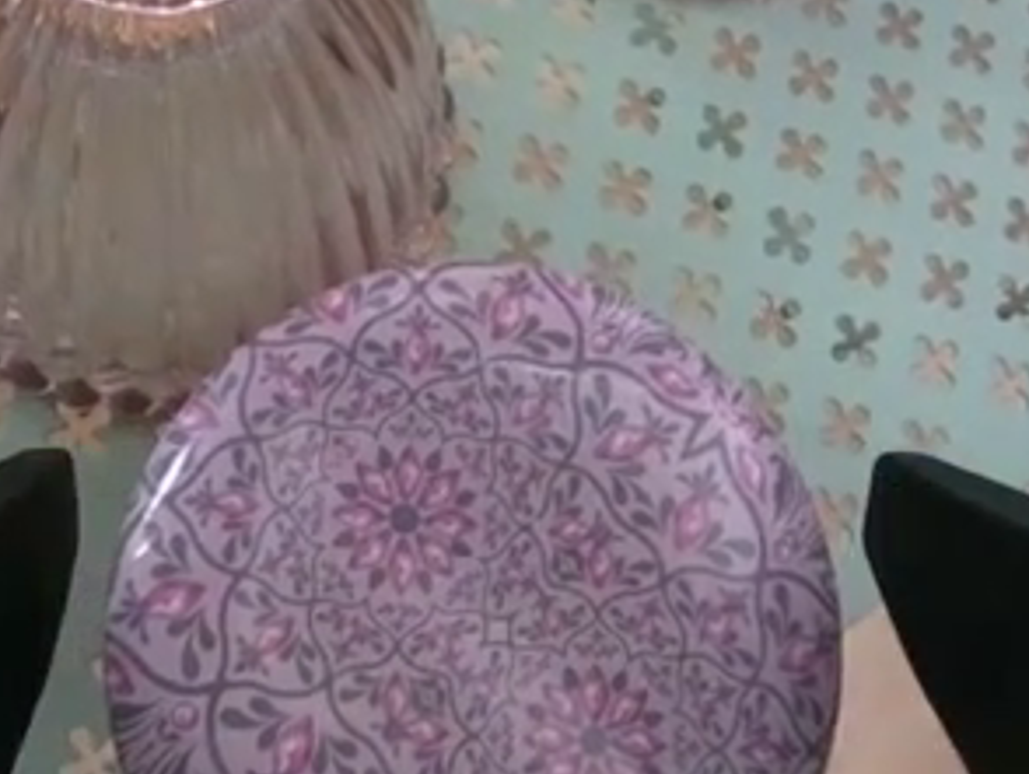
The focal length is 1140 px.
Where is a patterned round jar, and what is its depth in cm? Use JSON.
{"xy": [474, 642], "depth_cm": 8.5}
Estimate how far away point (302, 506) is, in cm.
8.6
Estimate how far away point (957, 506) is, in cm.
9.3
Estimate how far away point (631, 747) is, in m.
0.085
